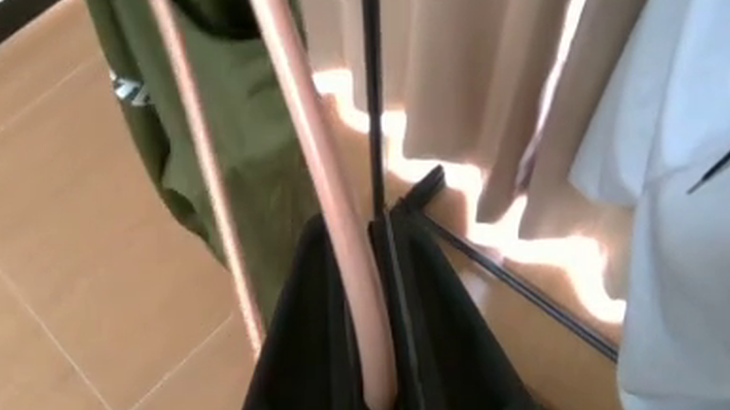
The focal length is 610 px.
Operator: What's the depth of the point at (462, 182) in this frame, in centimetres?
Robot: 136.2 centimetres
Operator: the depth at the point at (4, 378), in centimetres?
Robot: 124.6 centimetres
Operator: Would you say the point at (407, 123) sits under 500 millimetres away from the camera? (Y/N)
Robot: N
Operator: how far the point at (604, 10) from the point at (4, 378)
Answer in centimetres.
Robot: 130.1 centimetres
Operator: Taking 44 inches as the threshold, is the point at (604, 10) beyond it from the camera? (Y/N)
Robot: N
